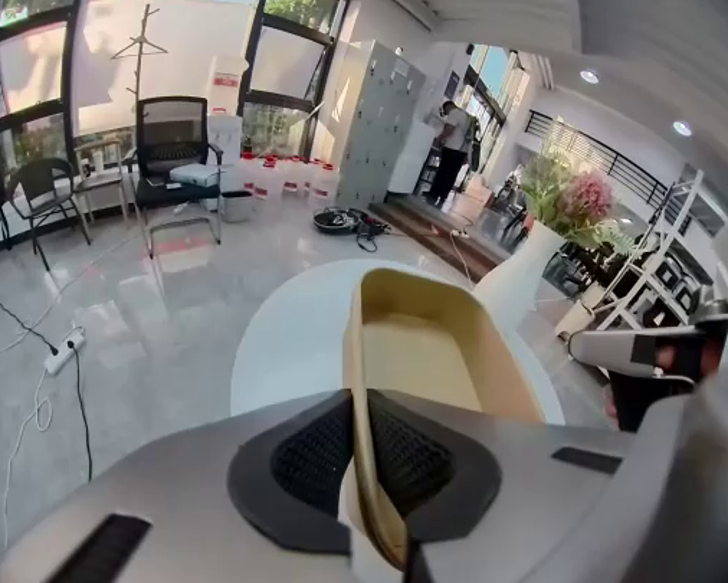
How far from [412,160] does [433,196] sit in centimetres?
93.1

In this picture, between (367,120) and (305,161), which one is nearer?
(367,120)

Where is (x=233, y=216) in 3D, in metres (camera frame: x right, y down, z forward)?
(-1.058, -0.614, 1.535)

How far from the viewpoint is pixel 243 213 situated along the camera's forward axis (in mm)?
1587

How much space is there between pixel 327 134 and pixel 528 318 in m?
2.82

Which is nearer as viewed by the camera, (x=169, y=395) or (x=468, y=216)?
(x=169, y=395)

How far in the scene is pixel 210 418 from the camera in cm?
58.9

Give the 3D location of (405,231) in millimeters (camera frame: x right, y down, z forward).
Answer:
(472, -692, 2398)

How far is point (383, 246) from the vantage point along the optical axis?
1.97 m

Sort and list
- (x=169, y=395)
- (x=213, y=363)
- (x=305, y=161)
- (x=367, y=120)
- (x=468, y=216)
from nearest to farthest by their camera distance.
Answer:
(x=169, y=395) < (x=213, y=363) < (x=367, y=120) < (x=305, y=161) < (x=468, y=216)

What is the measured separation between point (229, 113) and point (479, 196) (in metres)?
5.59

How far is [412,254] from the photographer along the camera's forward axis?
6.712 ft

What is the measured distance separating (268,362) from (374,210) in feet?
8.67

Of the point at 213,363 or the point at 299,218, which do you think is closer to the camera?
the point at 213,363

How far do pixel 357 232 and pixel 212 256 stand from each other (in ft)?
4.05

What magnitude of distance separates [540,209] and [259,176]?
6.541 feet

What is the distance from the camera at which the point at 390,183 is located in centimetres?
258.3

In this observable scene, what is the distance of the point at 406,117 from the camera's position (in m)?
2.04

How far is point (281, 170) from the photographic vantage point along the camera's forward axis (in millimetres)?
1699

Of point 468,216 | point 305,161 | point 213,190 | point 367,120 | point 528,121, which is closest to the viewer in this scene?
point 213,190

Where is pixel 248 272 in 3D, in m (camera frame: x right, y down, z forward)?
(-0.699, -0.113, 1.199)

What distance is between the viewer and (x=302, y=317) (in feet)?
0.88

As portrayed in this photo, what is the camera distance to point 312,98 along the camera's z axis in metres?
1.90
